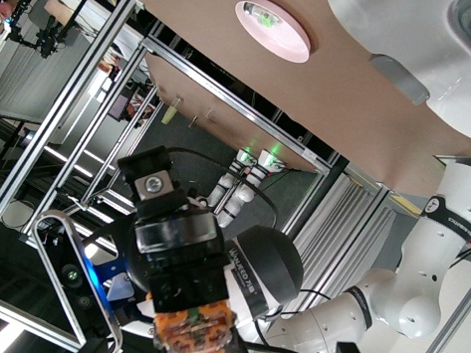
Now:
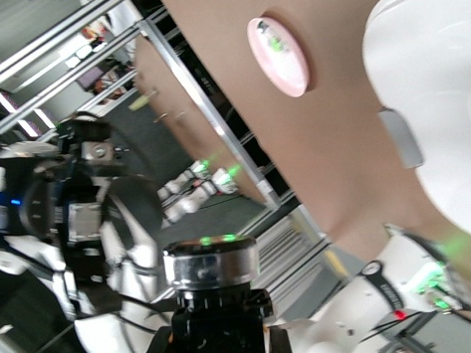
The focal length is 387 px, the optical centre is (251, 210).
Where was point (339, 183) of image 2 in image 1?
[376, 130]
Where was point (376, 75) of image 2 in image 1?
[352, 27]
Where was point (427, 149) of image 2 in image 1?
[428, 82]
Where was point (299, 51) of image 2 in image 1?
[290, 18]
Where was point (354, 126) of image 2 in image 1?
[370, 71]
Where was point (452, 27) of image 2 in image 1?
out of view
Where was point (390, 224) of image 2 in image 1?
[440, 155]
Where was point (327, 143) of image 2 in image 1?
[350, 96]
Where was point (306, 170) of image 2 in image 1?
[340, 128]
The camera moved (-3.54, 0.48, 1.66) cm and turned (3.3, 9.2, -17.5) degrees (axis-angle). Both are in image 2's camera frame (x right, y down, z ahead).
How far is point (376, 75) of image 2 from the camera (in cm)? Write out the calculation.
In image 1: (352, 27)
Lens distortion: small
With the camera's turn undone = (352, 27) rotated by (-3.3, -9.2, 17.5) degrees = (331, 87)
Parallax in x = 331 - 376 = -45 px
Pixels from centre = 331 - 251 = 80 px
Depth = (focal length · move right - pixels from centre · move ahead) / parallax = (387 · (-3.54) - 80 · 1.66) / (-45) = (-1369.98 - 132.8) / (-45) = -1502.78 / (-45) = 33.4 cm
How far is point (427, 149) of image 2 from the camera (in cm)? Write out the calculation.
In image 1: (428, 82)
Lens distortion: small
With the camera's turn undone = (428, 82) rotated by (-3.3, -9.2, 17.5) degrees = (381, 158)
Parallax in x = 381 - 427 = -46 px
Pixels from centre = 381 - 251 = 130 px
Depth = (focal length · move right - pixels from centre · move ahead) / parallax = (387 · (-3.54) - 130 · 1.66) / (-46) = (-1369.98 - 215.8) / (-46) = -1585.78 / (-46) = 34.5 cm
